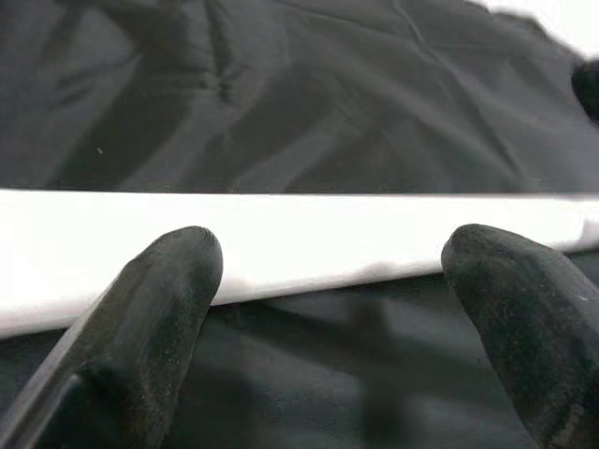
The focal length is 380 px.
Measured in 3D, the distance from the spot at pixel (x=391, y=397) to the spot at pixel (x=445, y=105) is 26.6 cm.
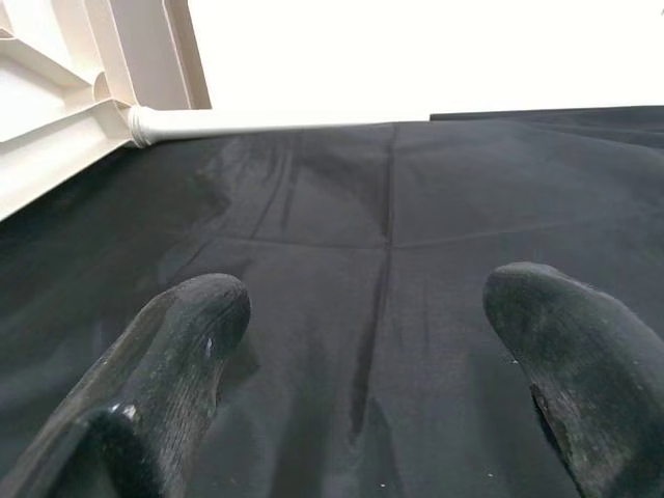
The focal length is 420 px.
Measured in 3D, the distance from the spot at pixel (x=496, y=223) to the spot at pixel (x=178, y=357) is 28.3 cm.
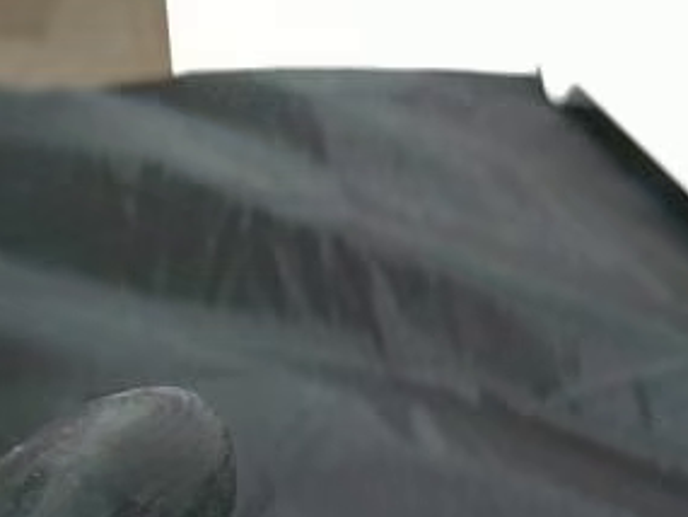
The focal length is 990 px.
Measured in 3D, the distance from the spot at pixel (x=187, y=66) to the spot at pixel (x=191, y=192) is 14.1 cm.
